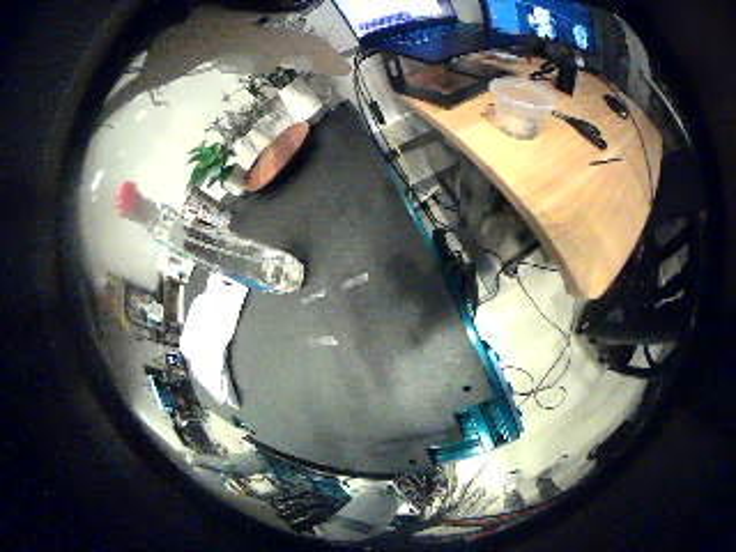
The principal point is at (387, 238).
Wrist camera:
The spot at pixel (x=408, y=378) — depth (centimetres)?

Looks like 15.3 centimetres.

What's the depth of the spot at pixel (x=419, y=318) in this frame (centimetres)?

The spot at pixel (x=419, y=318) sits about 17.7 centimetres away.

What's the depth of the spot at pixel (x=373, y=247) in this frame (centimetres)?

Estimated at 23.1 centimetres.

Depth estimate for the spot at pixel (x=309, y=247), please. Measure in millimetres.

About 268 millimetres.

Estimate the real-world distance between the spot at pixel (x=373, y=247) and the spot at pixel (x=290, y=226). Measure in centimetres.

18.9 centimetres or so.

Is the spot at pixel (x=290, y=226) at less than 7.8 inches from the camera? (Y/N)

N.

